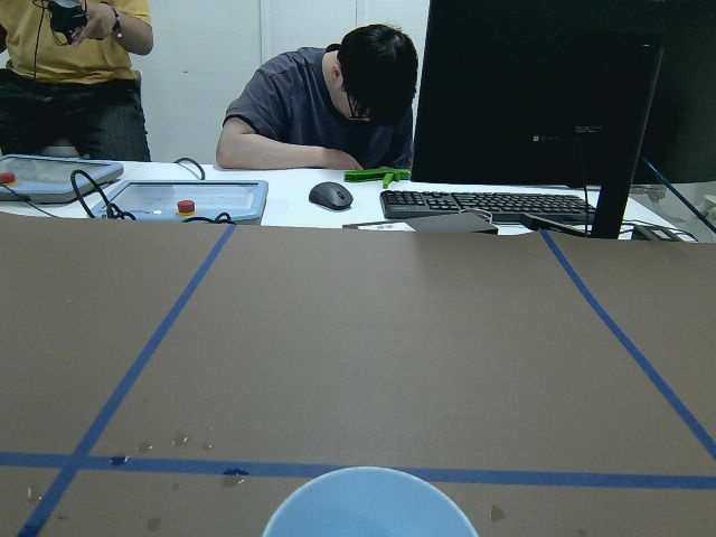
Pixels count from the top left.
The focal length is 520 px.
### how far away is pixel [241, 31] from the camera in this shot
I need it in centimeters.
218.9 centimetres

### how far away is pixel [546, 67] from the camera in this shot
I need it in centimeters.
69.3 centimetres

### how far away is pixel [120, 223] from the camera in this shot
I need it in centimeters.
64.9 centimetres

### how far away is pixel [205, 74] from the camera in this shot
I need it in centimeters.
226.2 centimetres

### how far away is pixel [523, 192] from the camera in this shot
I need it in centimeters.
115.4 centimetres

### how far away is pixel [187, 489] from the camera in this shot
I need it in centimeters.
28.9 centimetres

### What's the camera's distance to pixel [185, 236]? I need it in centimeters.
61.9 centimetres

